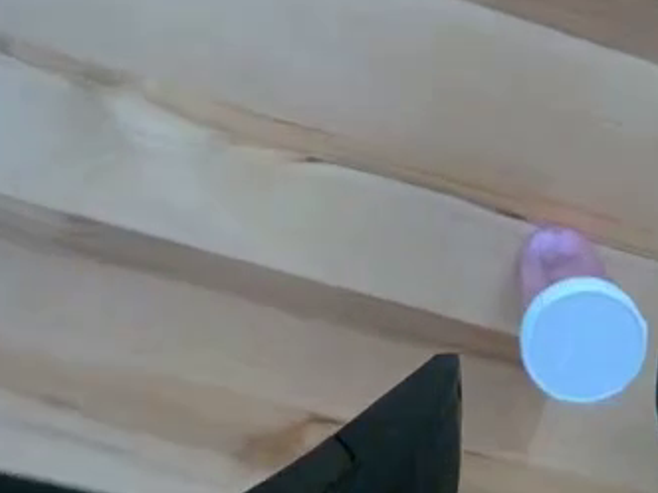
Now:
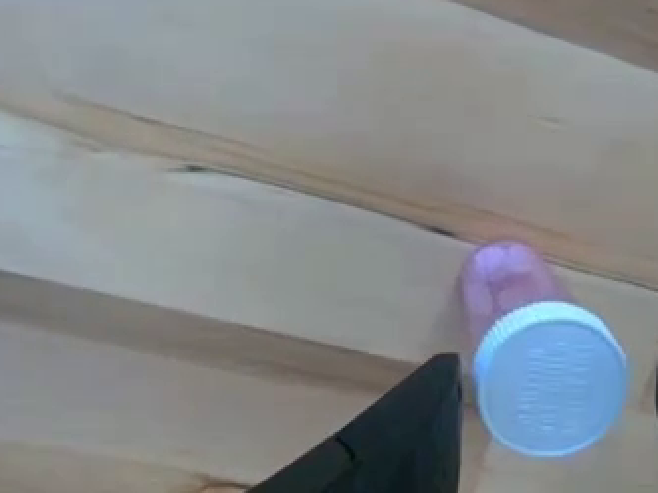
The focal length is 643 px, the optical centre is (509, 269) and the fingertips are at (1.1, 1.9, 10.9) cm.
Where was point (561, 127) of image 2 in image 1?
[617, 128]
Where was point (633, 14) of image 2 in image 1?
out of view
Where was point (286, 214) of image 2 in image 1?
[382, 198]
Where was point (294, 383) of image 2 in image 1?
[382, 337]
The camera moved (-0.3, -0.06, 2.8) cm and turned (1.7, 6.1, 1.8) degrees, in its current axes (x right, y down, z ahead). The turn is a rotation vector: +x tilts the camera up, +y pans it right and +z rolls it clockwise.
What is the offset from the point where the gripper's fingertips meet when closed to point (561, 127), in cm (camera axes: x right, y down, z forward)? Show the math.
Same point in image 1: (617, 128)
Lens distortion: small
With the camera's turn undone = (617, 128) rotated by (-1.7, -6.1, -1.8) degrees = (543, 147)
Shift in y = 147 - 127 = 20 px
Pixels from centre = 147 - 269 = -122 px
Depth = (focal length × move down - pixels from centre × move ahead) / shift = (643 × (-0.06) - (-122) × 2.8) / 20 = (-38.58 - (-341.6)) / 20 = 303.02 / 20 = 15.2 cm
Right of the camera = (x - centre x) × depth / focal length = (561 - 509) × 15.2 / 643 = 1.2 cm
Down from the camera = (y - centre y) × depth / focal length = (127 - 269) × 15.2 / 643 = -3.4 cm
Offset = (right, down, depth) - fingertips = (1.2, -3.4, 15.2) - (1.1, 1.9, 10.9) = (0.1, -5.3, 4.3) cm
If I closed now, would that point be between the fingertips? no
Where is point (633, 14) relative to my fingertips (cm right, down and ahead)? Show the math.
Same point in image 1: out of view, so can't triangulate
Estimated depth ≈ 15.4 cm
Right of the camera = (x - centre x) × depth / focal length = (633 - 509) × 15.4 / 643 = 3.0 cm
Down from the camera = (y - centre y) × depth / focal length = (14 - 269) × 15.4 / 643 = -6.1 cm
Offset = (right, down, depth) - fingertips = (3.0, -6.1, 15.4) - (1.1, 1.9, 10.9) = (1.9, -8.0, 4.5) cm
If I closed now, would that point be between the fingertips? no
